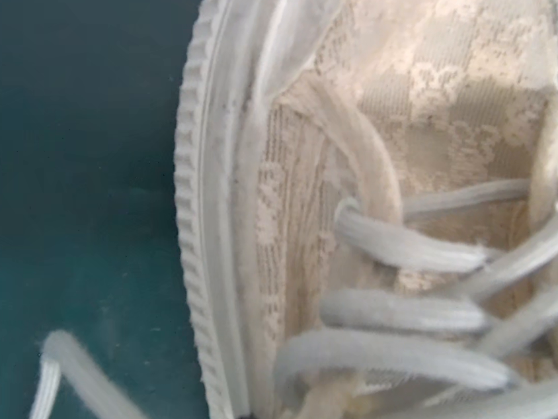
farther from viewpoint the point at (322, 28) vs the point at (118, 209) - The point at (118, 209).
the point at (313, 181) camera depth - 0.085 m.
distance camera to the point at (472, 152) - 0.100 m.
depth of the point at (190, 154) - 0.094 m.
camera depth of the point at (115, 263) - 0.141 m.
